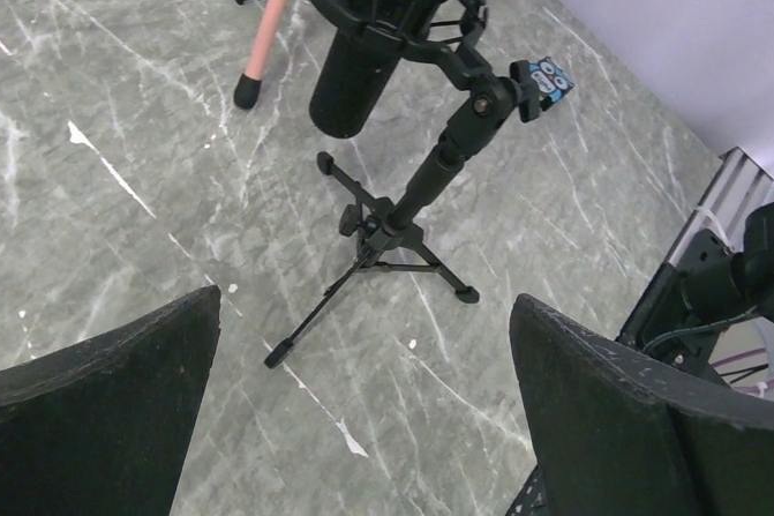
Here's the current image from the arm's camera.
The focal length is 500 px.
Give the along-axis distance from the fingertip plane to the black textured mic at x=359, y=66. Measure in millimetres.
163 mm

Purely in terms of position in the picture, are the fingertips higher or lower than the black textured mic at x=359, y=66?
Lower

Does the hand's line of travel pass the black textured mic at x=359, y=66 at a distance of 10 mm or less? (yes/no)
No

